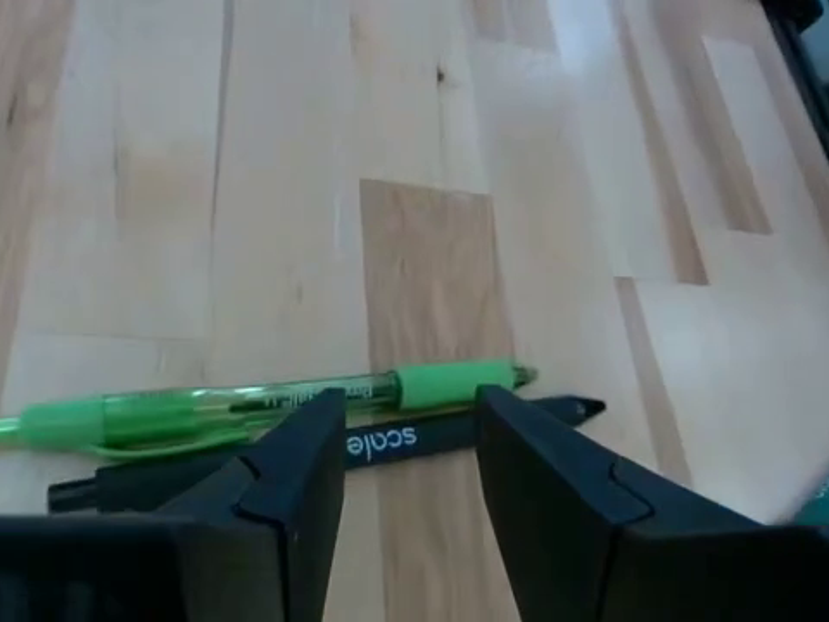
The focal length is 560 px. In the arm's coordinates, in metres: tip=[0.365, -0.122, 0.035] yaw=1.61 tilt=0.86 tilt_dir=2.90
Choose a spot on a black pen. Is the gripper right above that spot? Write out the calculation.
Black pen: at (375, 444)
Where the gripper would land: (362, 452)
Offset right in the picture ≈ 0.003 m
Offset up in the picture ≈ 0.003 m
Picture right, in the arm's axes = (cos(yaw), sin(yaw)) = (cos(1.61), sin(1.61)) = (-0.039, 0.999)
Picture up, in the arm's axes = (-sin(yaw), cos(yaw)) = (-0.999, -0.039)
Move = offset right × picture right + offset up × picture up = 0.003 × (-0.039, 0.999) + 0.003 × (-0.999, -0.039) = (-0.003, 0.003) m
Target = tip + move = (0.365, -0.122) + (-0.003, 0.003) = (0.362, -0.119) m
Length of the move = √((-0.003)² + 0.003²) = 0.004 m
Lined up (within 0.02 m)? 0.004 < 0.02, so yes
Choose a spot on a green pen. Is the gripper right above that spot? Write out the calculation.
Green pen: at (239, 406)
Where the gripper would land: (362, 452)
Offset right in the picture ≈ -0.031 m
Offset up in the picture ≈ 0.009 m
Picture right, in the arm's axes = (cos(yaw), sin(yaw)) = (cos(1.61), sin(1.61)) = (-0.039, 0.999)
Picture up, in the arm's axes = (-sin(yaw), cos(yaw)) = (-0.999, -0.039)
Move = offset right × picture right + offset up × picture up = -0.031 × (-0.039, 0.999) + 0.009 × (-0.999, -0.039) = (-0.008, -0.031) m
Target = tip + move = (0.365, -0.122) + (-0.008, -0.031) = (0.357, -0.153) m
Length of the move = √((-0.008)² + (-0.031)²) = 0.032 m
Lined up (within 0.02 m)? 0.032 ≥ 0.02, so no
